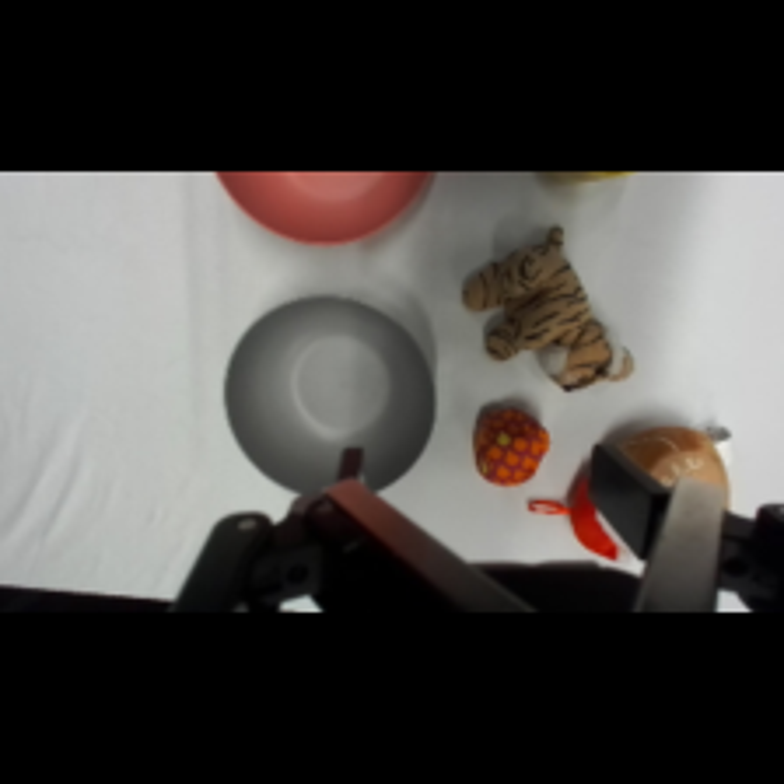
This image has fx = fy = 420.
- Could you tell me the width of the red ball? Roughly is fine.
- 62 mm
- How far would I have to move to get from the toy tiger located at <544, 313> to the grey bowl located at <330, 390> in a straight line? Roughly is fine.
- 205 mm
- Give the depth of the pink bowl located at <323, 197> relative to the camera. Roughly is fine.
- 364 mm
